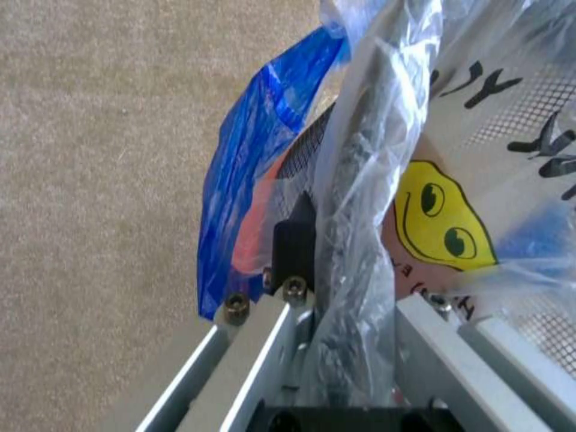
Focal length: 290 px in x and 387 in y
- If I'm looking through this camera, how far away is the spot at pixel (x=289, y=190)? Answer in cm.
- 15.4 centimetres
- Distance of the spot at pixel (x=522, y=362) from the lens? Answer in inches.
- 2.9 inches
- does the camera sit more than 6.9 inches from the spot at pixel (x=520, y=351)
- no
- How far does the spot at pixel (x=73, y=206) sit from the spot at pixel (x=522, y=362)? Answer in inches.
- 16.9 inches
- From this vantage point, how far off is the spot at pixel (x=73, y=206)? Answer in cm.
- 35.6 centimetres
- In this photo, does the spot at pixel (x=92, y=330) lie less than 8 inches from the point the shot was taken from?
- no
